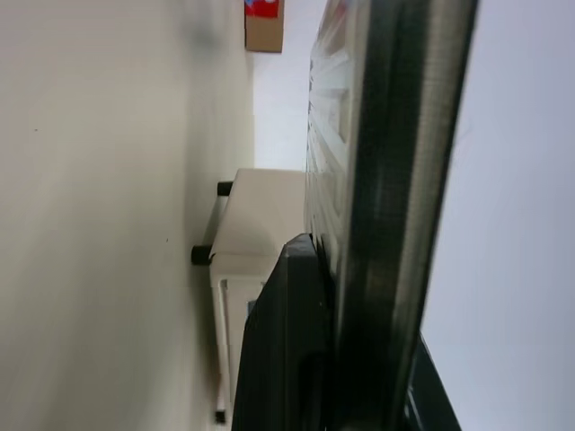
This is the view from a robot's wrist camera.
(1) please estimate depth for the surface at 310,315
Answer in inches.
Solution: 2.4 inches, roughly.
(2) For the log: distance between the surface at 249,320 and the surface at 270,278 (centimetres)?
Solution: My estimate is 1.0 centimetres.
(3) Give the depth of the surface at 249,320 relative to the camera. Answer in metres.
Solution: I'd say 0.066 metres.
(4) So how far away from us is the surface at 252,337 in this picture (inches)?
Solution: Around 2.5 inches.
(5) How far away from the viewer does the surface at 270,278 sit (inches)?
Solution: Somewhere near 2.8 inches.
